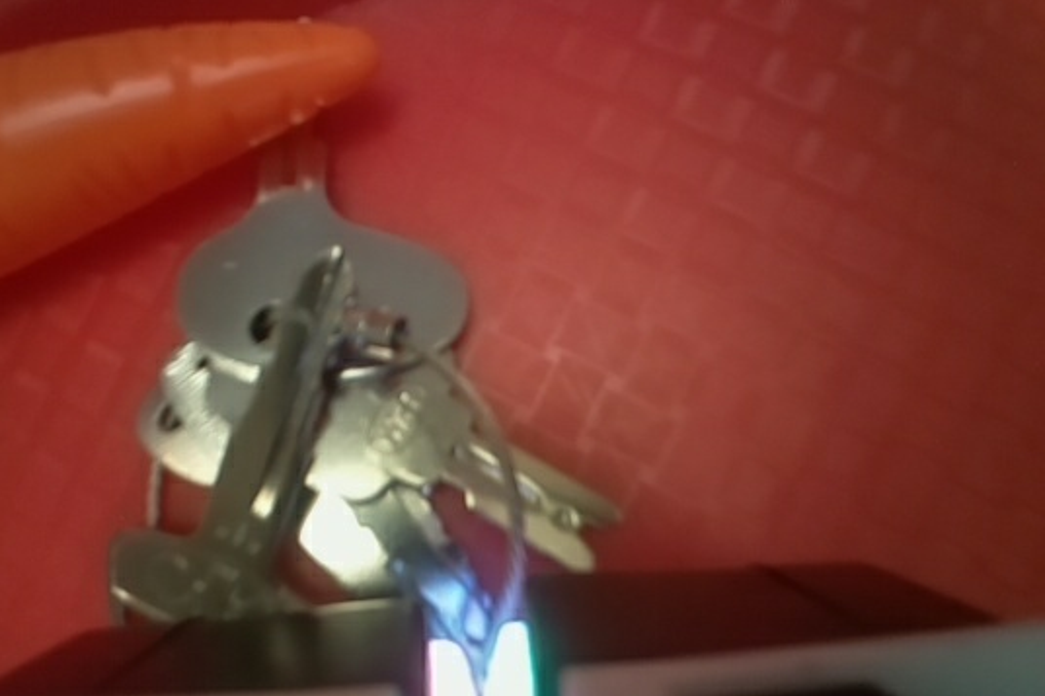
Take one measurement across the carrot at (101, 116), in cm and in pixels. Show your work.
Actual size ≈ 1.9 cm
Edge pixels: (68, 42), (141, 204)
Apparent size = √((141 − 68)² + (204 − 42)²) = 178 px
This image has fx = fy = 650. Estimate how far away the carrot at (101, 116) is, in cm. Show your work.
Distance = focal length × actual size ÷ apparent size = 650 × 1.9 ÷ 178 = 6.9 cm
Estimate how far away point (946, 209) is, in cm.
7.4
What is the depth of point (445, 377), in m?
0.075
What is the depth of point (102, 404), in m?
0.080
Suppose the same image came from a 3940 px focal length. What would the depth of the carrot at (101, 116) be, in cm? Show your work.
Distance = focal length × actual size ÷ apparent size = 3940 × 1.9 ÷ 178 = 42.1 cm
